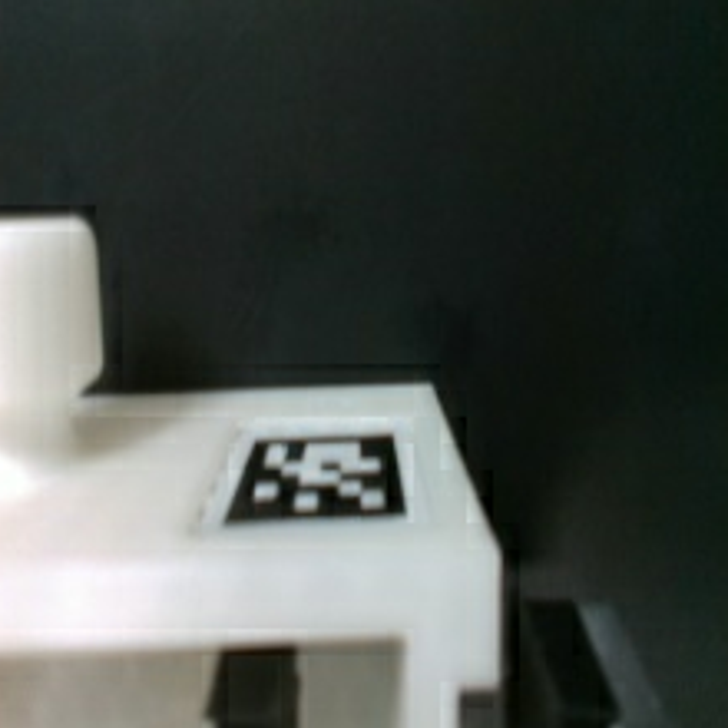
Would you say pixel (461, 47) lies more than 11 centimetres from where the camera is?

No.

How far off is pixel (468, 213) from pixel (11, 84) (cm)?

7.5 centimetres.

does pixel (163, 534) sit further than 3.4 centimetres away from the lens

Yes.

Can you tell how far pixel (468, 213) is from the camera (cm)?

8.8 centimetres.

